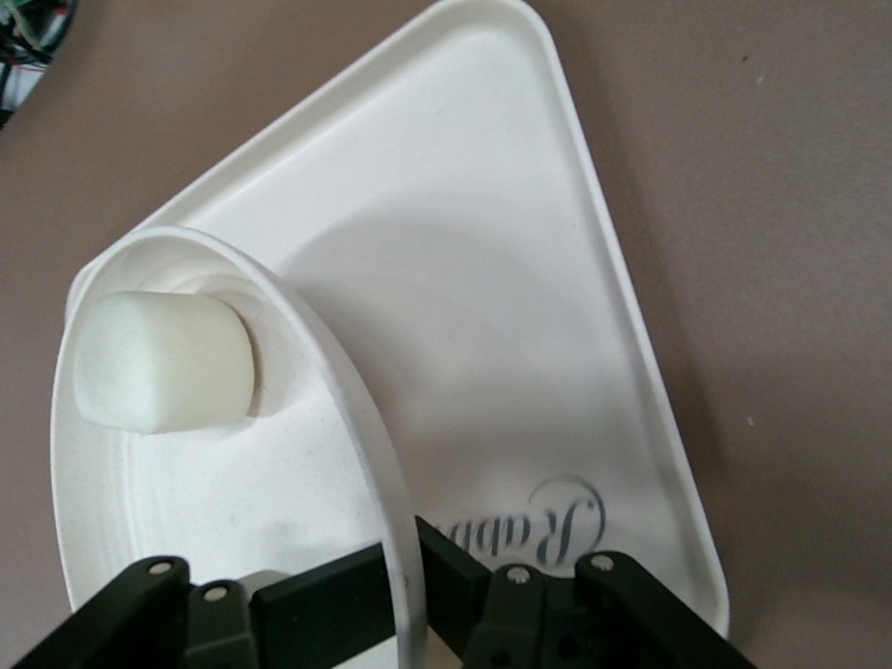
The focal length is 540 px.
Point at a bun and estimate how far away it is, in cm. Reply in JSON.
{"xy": [159, 363], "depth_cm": 17.2}
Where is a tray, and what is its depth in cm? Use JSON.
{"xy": [488, 321], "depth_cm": 18.0}
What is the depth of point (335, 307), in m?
0.212
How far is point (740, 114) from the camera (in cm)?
14.4
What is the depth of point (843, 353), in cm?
13.3
